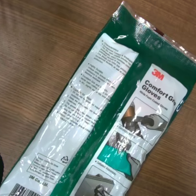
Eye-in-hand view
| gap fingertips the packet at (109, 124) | 0.12 metres |
